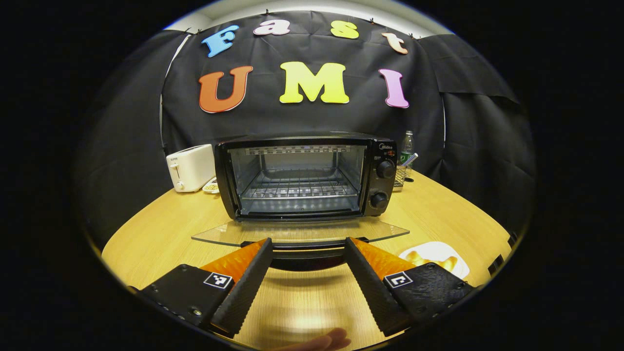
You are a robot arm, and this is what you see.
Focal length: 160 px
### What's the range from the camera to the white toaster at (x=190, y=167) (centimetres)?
39.5

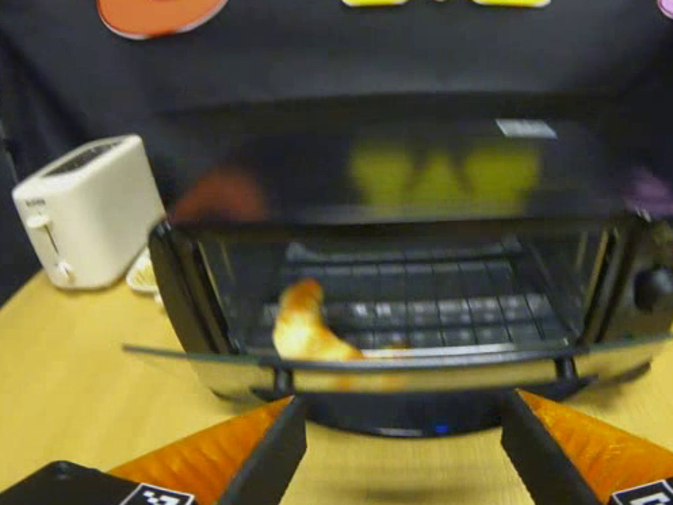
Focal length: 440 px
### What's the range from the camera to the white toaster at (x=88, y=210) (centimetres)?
44.1

